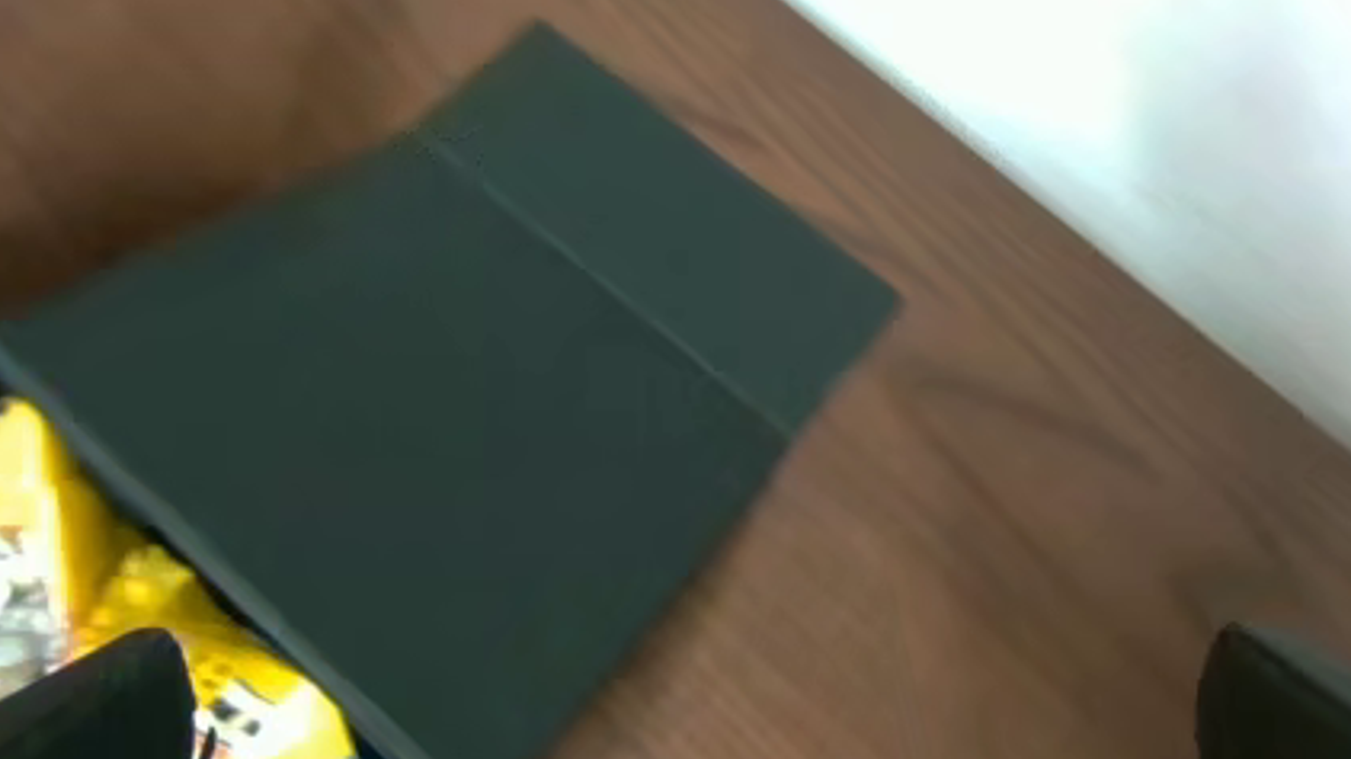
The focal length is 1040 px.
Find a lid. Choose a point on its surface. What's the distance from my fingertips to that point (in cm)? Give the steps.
Where the fingertips would meet: pixel (676, 709), depth ≈ 9.5 cm
Lid: pixel (443, 392), depth ≈ 35.3 cm
Forward = object depth − fingertip depth = 35.3 − 9.5 = 25.8 cm
Right of the fingertips ≈ -8.0 cm
Down from the fingertips ≈ -1.3 cm
Straight-line distance = √(forward² + right² + down²) = √(25.8² + (-8.0)² + (-1.3)²) = 27.0 cm
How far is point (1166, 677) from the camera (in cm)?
37.8
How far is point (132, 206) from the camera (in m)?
0.405
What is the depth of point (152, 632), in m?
0.093
